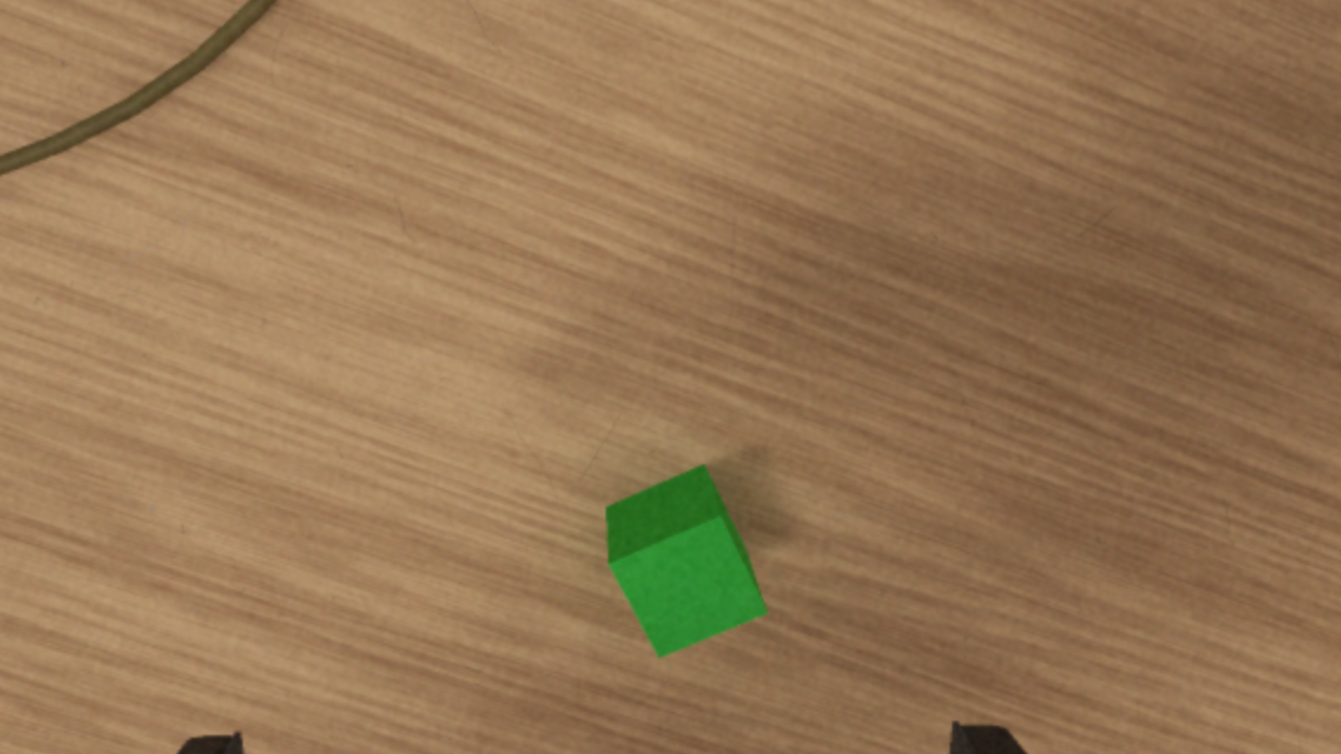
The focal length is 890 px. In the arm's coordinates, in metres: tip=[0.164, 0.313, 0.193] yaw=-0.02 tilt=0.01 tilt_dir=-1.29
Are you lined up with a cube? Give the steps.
Cube: pixel (682, 561)
Going straight down, the gripper lands at: (592, 466)
Error right in the picture ≈ 0.020 m
Error up in the picture ≈ -0.011 m
Picture right, in the arm's axes = (cos(yaw), sin(yaw)) = (cos(-0.02), sin(-0.02)) = (1.000, -0.020)
Picture up, in the arm's axes = (-sin(yaw), cos(yaw)) = (0.020, 1.000)
Move = error right × picture right + error up × picture up = 0.020 × (1.000, -0.020) + (-0.011) × (0.020, 1.000) = (0.020, -0.011) m
Target = tip + move = (0.164, 0.313) + (0.020, -0.011) = (0.184, 0.302) m
Length of the move = √(0.020² + (-0.011)²) = 0.023 m
Lined up (within 0.02 m)? 0.023 ≥ 0.02, so no
